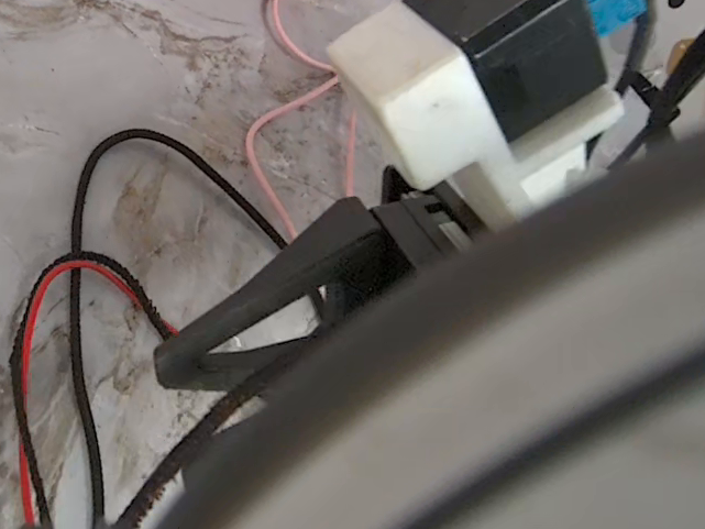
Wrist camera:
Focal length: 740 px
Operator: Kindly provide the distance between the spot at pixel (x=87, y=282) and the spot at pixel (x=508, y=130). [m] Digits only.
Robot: 0.23
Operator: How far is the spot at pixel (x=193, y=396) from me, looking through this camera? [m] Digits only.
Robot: 0.36
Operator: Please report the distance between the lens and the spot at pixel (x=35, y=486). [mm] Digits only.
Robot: 293
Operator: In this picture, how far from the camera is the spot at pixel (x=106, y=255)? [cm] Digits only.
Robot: 35
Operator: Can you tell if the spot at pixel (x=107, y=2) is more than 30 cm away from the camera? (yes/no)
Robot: yes
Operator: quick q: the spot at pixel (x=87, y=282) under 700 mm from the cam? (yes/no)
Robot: yes
